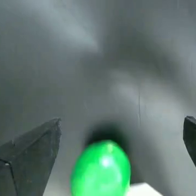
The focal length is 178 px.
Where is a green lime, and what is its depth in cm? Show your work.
Pixel: (100, 167)
Edges: (73, 167), (130, 167)
Span in pixels = 130 − 73 = 57 px
Actual span ≈ 6.3 cm
Distance = focal length × actual span / span in pixels = 178 × 6.3 / 57 = 19.7 cm
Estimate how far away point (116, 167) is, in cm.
18.7
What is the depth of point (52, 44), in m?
0.20
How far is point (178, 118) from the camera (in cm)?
20.8
